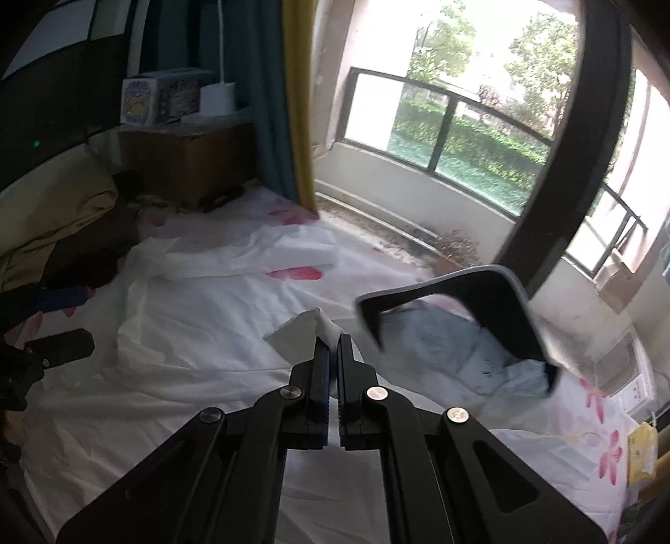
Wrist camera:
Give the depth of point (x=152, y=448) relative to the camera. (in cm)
13 cm
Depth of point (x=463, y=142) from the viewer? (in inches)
53 in
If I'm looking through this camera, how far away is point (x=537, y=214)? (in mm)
262 mm
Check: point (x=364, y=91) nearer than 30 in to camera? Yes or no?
no
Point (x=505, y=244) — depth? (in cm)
32 cm
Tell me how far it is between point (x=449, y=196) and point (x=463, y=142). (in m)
0.38 m
